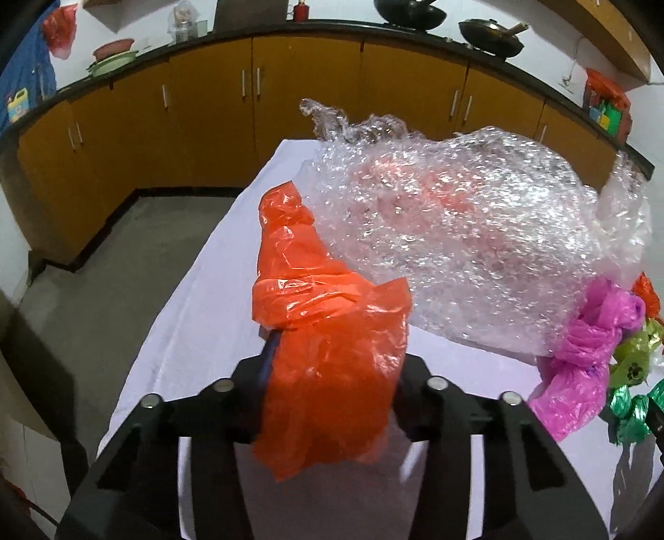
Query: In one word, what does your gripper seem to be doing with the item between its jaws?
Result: Grasping
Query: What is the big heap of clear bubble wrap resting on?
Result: A table with a white cloth
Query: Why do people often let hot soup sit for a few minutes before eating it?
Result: They let it cool so that it doesn't burn their mouth.
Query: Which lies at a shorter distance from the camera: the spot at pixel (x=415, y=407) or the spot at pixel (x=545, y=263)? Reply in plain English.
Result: Looks like the spot at pixel (x=415, y=407).
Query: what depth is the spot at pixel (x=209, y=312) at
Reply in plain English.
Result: Roughly 13.9 centimeters.
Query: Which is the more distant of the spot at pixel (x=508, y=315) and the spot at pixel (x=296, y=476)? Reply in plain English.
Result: I think the spot at pixel (x=508, y=315).
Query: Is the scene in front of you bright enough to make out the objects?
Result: Yes, the scene is well lit and the objects are easy to make out.
